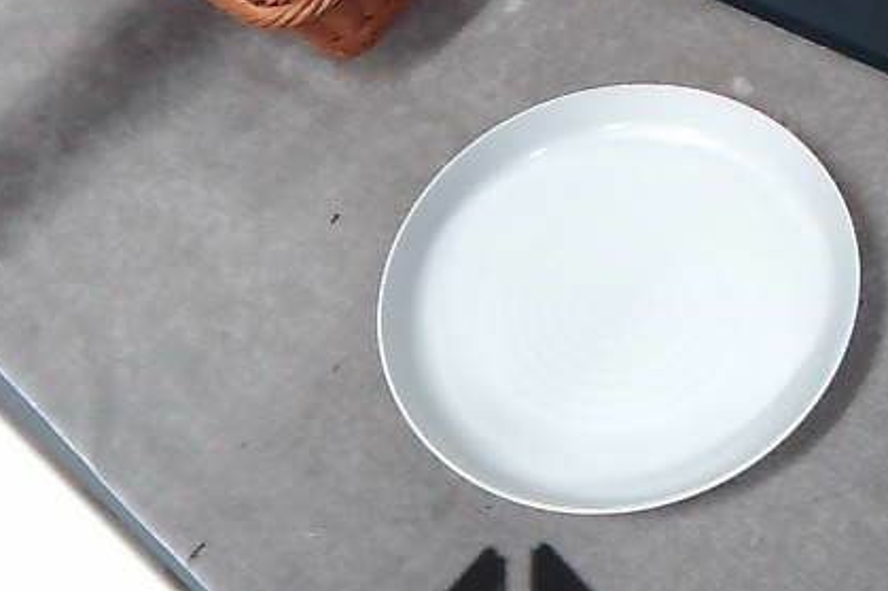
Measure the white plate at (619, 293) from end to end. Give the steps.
True span: about 18.5 cm
Edge pixels: (380, 298), (857, 298)
Span in the image = 857 - 380 = 477 px
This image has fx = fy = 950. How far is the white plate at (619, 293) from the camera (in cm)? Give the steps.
Distance = focal length * true span / span in the image = 950 * 18.5 / 477 = 36.8 cm
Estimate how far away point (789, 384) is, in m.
0.344
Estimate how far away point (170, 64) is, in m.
0.514
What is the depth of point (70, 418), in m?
0.431
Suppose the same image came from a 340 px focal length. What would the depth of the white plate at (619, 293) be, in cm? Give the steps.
Distance = focal length * true span / span in the image = 340 * 18.5 / 477 = 13.2 cm
